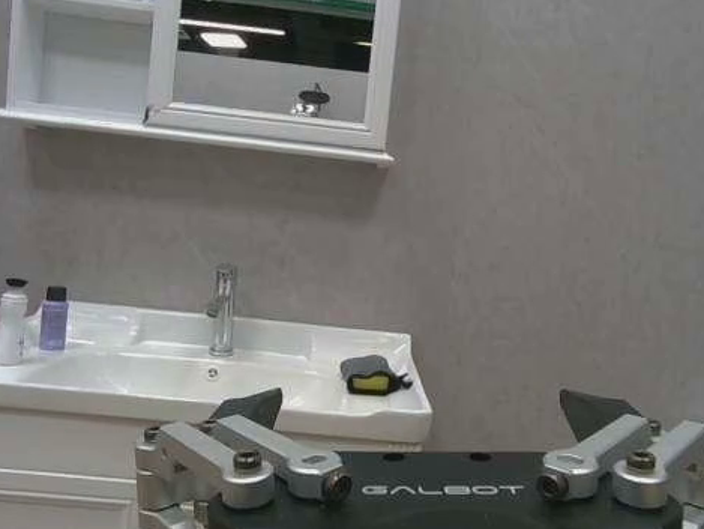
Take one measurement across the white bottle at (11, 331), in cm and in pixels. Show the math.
Physical size ≈ 14.7 cm
Opposite edges: (10, 364), (13, 279)
Size in pixels = √((13 − 10)² + (364 − 279)²) = 85 px
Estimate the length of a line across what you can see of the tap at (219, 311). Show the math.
Physical size ≈ 19.1 cm
Opposite edges: (218, 355), (222, 265)
Size in pixels = √((222 − 218)² + (355 − 265)²) = 90 px
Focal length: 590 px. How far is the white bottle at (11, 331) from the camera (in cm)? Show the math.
Distance from the camera = focal length × physical size / size in pixels = 590 × 14.7 / 85 = 102.0 cm
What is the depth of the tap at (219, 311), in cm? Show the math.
Distance from the camera = focal length × physical size / size in pixels = 590 × 19.1 / 90 = 125.2 cm
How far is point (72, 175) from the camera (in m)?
1.248
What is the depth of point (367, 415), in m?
0.851
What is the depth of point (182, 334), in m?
1.262
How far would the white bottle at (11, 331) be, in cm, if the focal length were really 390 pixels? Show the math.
Distance from the camera = focal length × physical size / size in pixels = 390 × 14.7 / 85 = 67.4 cm
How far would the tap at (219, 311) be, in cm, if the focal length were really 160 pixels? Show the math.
Distance from the camera = focal length × physical size / size in pixels = 160 × 19.1 / 90 = 34.0 cm
